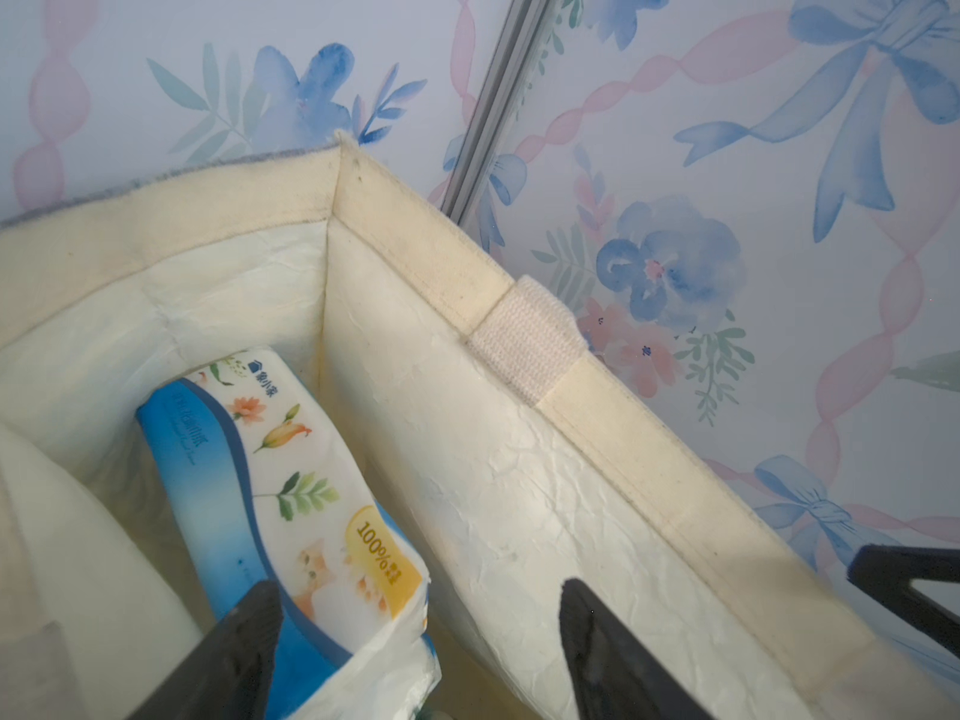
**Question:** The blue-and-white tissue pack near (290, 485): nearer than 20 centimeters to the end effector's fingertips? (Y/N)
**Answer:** Y

